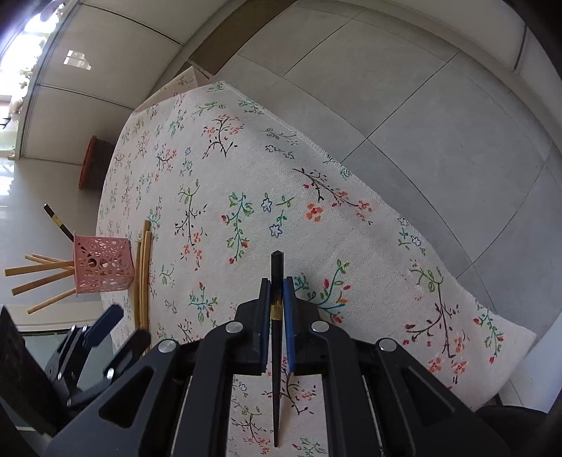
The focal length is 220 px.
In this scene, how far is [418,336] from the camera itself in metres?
0.09

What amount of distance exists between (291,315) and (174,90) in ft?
1.54

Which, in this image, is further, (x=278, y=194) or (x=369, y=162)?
(x=369, y=162)

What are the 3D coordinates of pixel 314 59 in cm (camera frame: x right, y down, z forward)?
(9.4, -43.0, 40.8)

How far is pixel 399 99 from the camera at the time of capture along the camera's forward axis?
1.022ft

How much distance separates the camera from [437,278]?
10.6cm

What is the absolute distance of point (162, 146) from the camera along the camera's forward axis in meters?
0.24

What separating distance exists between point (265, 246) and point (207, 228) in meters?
0.06

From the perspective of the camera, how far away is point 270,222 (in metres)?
0.14

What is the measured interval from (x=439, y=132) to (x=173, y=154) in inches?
16.76

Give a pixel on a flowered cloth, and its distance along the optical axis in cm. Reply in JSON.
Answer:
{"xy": [246, 158], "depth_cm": 15.8}

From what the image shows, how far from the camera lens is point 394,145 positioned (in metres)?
0.33

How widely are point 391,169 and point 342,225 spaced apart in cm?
28.7

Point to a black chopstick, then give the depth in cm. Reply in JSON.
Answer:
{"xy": [276, 267], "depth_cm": 12.1}

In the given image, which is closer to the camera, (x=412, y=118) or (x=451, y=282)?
(x=451, y=282)

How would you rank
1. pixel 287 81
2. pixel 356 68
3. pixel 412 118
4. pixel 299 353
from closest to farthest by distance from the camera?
pixel 299 353 → pixel 412 118 → pixel 356 68 → pixel 287 81

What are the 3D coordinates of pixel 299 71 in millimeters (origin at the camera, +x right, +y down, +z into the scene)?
(54, -401, 432)

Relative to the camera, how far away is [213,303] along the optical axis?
0.572 ft

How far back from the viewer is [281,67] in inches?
18.11
